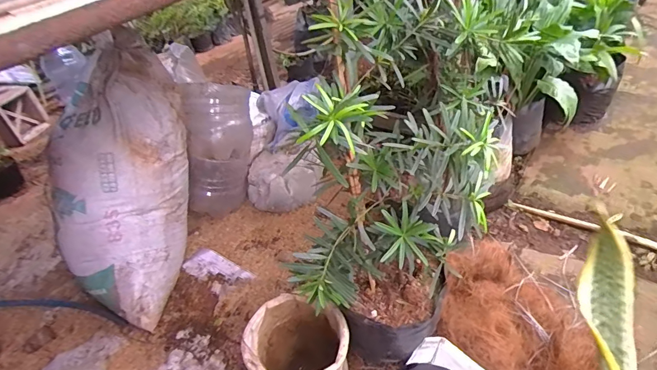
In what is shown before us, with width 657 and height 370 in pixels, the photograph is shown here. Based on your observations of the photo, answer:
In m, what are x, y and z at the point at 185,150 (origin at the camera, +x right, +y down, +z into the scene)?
(-0.413, -0.101, 1.141)

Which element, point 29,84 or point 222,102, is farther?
point 29,84

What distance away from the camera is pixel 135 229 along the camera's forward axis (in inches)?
41.05

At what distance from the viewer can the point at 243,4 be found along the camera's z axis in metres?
1.646

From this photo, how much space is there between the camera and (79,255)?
1046 mm

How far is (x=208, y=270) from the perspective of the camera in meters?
1.199

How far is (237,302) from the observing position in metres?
1.083

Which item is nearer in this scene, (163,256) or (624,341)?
(624,341)

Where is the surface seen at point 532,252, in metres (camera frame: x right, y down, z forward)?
(0.570, 0.188, 1.107)

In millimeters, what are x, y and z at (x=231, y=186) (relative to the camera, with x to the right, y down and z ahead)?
(-338, 7, 1371)

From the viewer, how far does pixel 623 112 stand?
1470 mm

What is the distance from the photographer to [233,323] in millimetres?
1049

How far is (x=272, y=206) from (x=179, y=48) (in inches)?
25.73

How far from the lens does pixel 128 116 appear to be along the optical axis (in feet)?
3.310

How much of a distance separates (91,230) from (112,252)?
3.01 inches

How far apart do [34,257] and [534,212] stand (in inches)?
62.24

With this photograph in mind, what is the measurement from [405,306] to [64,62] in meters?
2.076

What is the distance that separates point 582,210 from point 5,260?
1.814 meters

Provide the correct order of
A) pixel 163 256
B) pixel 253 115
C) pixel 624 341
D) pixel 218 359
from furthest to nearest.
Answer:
pixel 253 115, pixel 163 256, pixel 218 359, pixel 624 341

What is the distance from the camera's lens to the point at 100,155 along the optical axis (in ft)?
3.158

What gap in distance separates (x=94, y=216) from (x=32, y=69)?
1502 millimetres

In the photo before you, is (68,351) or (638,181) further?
(638,181)

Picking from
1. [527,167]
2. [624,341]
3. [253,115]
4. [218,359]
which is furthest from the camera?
[253,115]
